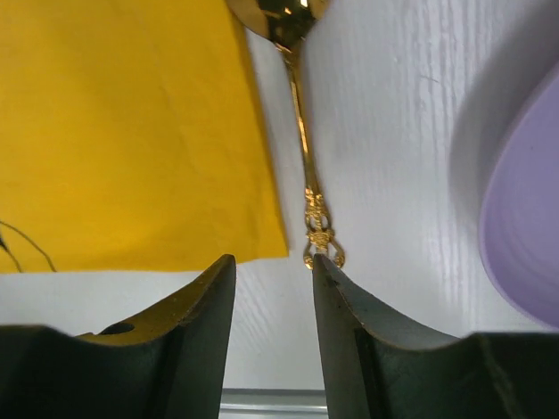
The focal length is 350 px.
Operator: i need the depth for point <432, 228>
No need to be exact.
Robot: 8 inches
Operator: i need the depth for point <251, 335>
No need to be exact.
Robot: 11 inches
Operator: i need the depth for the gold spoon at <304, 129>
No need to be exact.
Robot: 7 inches
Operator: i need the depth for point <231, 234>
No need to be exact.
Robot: 8 inches
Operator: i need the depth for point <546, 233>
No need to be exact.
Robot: 7 inches
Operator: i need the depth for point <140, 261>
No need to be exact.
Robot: 10 inches
